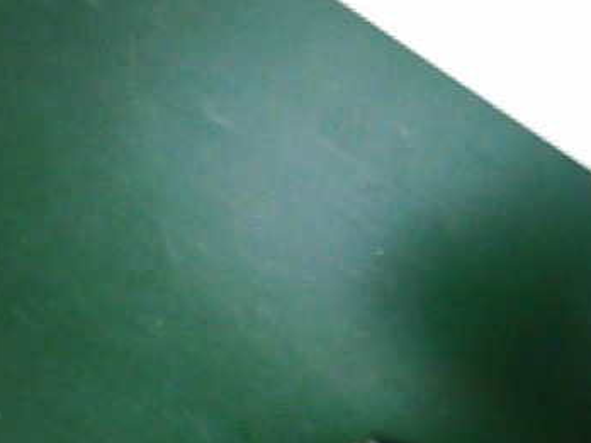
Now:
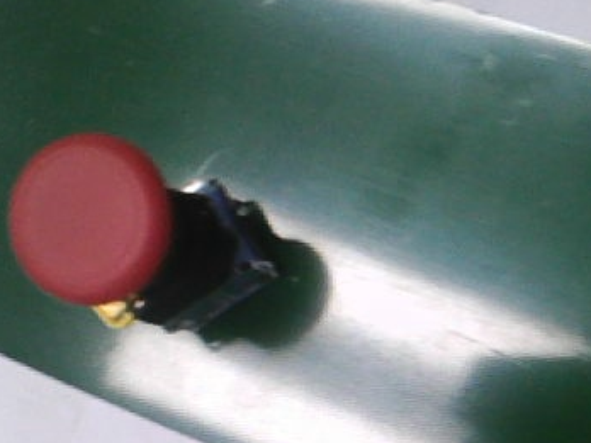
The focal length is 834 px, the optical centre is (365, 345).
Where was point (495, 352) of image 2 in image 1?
out of view
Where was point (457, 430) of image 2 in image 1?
out of view
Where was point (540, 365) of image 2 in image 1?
out of view
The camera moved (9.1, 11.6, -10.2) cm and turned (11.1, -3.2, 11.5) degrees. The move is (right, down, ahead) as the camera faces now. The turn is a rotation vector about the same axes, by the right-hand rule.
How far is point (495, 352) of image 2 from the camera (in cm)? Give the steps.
Same point in image 1: out of view, so can't triangulate
Depth ≈ 23.5 cm
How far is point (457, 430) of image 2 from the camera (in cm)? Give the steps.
Same point in image 1: out of view, so can't triangulate
Depth ≈ 23.7 cm
